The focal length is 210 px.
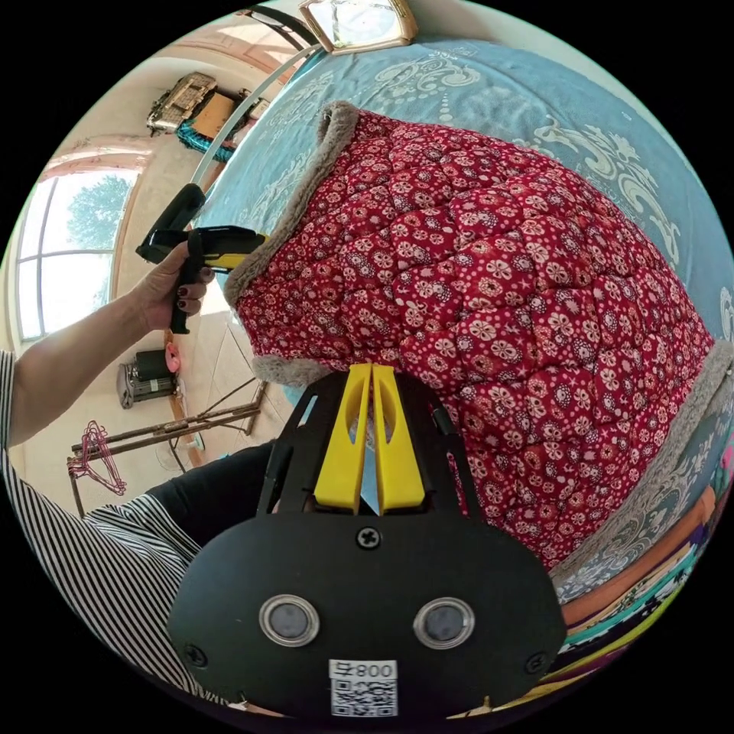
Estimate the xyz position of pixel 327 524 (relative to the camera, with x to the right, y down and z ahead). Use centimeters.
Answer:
(-1.1, 3.9, 4.6)

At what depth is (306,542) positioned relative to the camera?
42 mm

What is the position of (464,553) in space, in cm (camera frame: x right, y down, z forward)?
(2.4, 4.6, 3.9)

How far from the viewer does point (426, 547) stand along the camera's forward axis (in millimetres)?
42

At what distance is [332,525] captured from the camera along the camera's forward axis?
0.046 metres

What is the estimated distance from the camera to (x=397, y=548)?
42 millimetres

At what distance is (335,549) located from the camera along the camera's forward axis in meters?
0.042

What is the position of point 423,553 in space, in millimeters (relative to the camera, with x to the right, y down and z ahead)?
(13, 44, 41)

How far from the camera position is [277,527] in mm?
44

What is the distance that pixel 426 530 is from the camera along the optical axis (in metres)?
0.045

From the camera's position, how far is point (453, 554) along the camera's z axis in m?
0.040

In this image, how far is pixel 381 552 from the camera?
0.135ft
